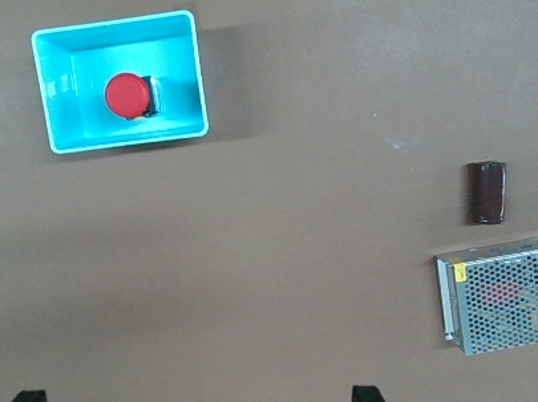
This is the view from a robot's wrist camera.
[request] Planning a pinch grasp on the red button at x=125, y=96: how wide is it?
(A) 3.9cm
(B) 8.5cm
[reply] A
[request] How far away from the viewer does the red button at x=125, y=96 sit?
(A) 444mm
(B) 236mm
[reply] A
